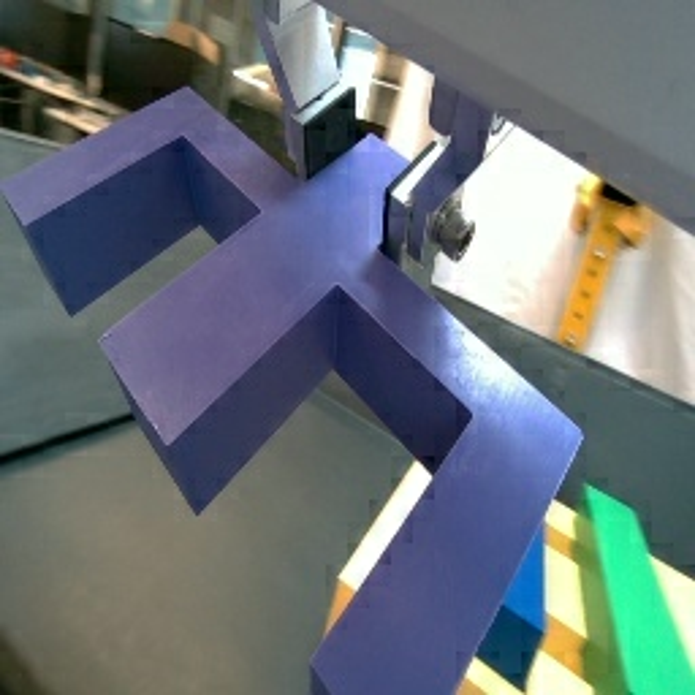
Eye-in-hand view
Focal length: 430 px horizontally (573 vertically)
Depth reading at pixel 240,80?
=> About 3.052 m from the camera.
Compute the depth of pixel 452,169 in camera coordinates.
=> 0.113 m.
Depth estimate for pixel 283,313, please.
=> Its depth is about 0.107 m.
